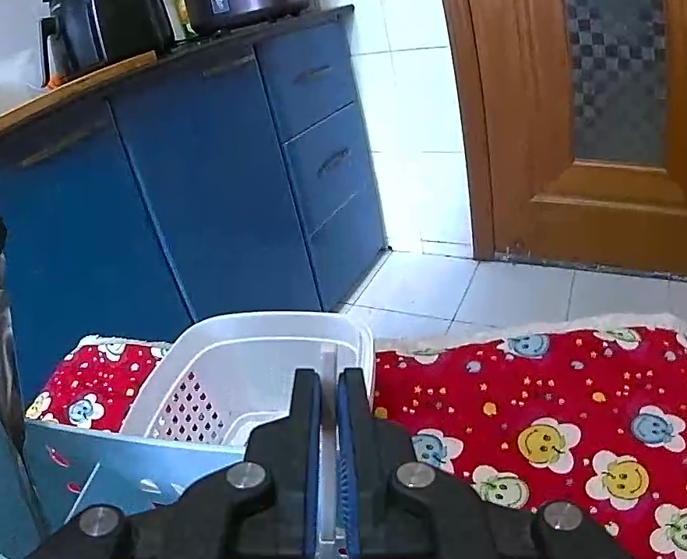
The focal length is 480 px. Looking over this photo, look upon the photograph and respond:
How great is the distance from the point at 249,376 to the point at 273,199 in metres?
0.757

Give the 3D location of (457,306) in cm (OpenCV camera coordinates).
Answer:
(31.4, 7.6, 129.0)

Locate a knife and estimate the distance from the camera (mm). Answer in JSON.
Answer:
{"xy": [0, 344], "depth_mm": 168}

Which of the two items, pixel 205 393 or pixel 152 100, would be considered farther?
pixel 152 100

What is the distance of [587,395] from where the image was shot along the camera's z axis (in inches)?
10.90

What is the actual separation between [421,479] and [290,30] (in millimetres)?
1084

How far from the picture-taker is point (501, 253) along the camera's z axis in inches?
54.56

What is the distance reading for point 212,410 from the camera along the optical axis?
305mm

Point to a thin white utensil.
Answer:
(327,500)

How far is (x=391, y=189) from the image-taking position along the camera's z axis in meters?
1.442

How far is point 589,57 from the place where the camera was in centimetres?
94.7

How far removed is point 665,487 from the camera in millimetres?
209

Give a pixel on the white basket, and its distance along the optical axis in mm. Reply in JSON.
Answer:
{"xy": [245, 344], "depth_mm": 304}

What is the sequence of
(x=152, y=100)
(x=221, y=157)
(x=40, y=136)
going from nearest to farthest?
1. (x=40, y=136)
2. (x=152, y=100)
3. (x=221, y=157)

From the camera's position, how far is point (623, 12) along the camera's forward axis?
838 millimetres

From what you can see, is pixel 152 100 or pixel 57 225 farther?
pixel 152 100

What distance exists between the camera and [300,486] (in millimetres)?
80

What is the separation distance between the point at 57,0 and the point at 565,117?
1.198 meters

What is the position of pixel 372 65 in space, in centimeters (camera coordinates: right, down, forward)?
(8.5, -58.9, 122.5)

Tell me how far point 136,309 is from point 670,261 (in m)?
1.311
